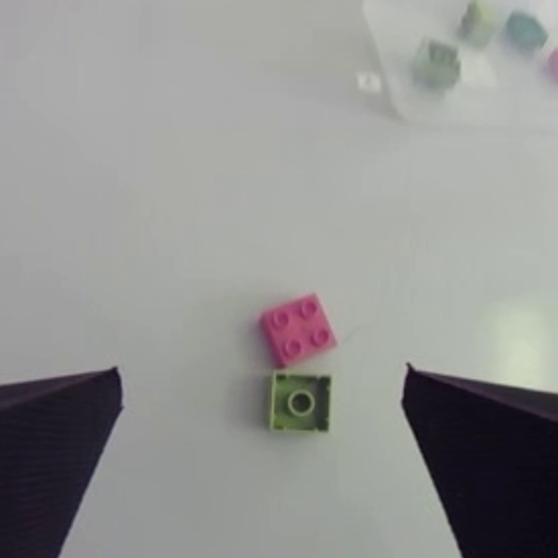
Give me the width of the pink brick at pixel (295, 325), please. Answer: 33 millimeters
